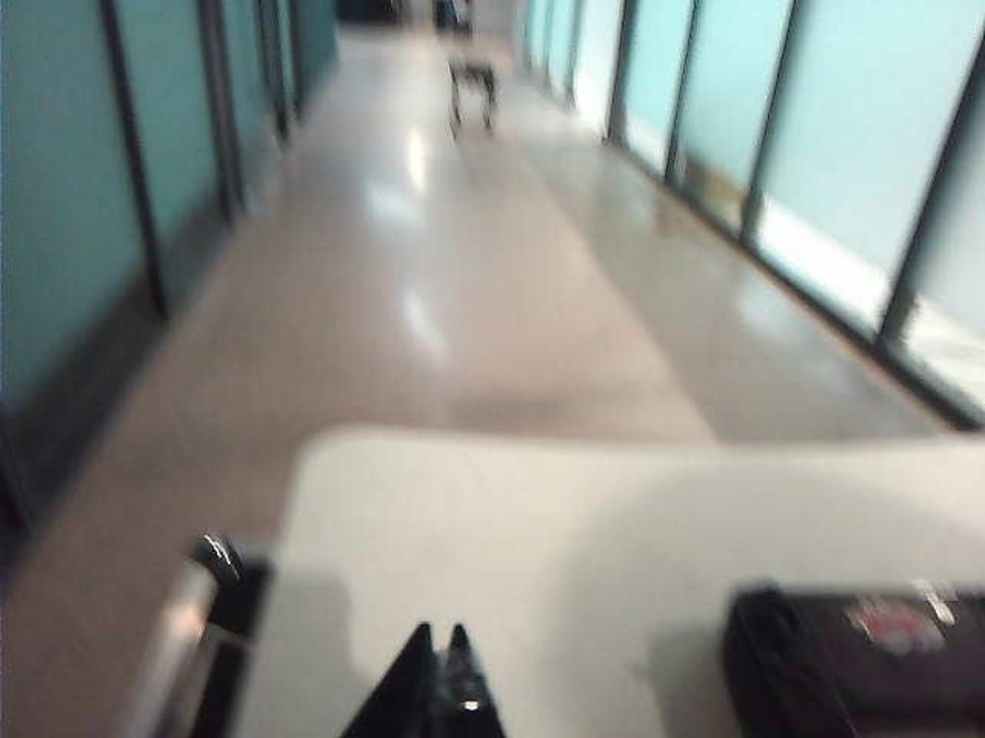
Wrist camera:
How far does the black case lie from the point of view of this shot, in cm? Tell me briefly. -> 37 cm, roughly.
